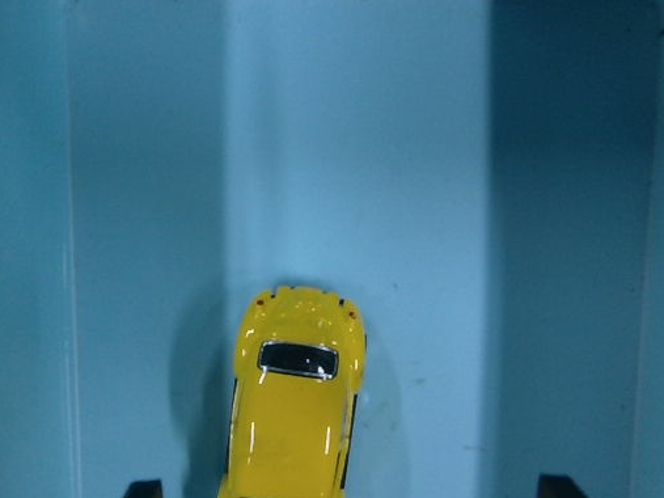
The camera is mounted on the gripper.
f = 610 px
1. dist the surface at x=498, y=444 to the surface at x=616, y=440? (Unit: millimetres)
46mm.
2. Along the viewing direction, how far away is the surface at x=11, y=32? (Unit: millimetres)
186mm.
3. For this image, is the surface at x=639, y=492 less than 390mm away from the camera?
Yes.
4. Estimate the camera's range to the surface at x=498, y=444. (Unit: millimetres)
235mm.
5. If I'm looking through this camera, how far away is the surface at x=519, y=258? (Unit: millimetres)
230mm.
6. What depth would a depth sensor at the camera report for the surface at x=616, y=440? (Unit: millimetres)
237mm.
7. Say the depth of the surface at x=147, y=408. (Unit: millimetres)
229mm.
